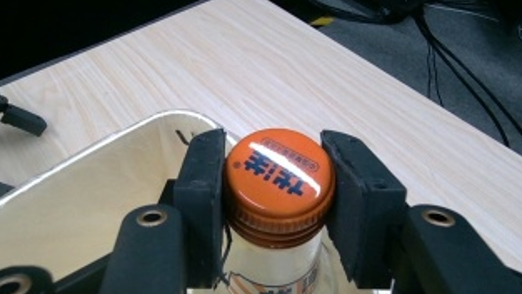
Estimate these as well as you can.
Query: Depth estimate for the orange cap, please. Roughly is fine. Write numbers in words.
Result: nine centimetres
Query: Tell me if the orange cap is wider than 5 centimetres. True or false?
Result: false
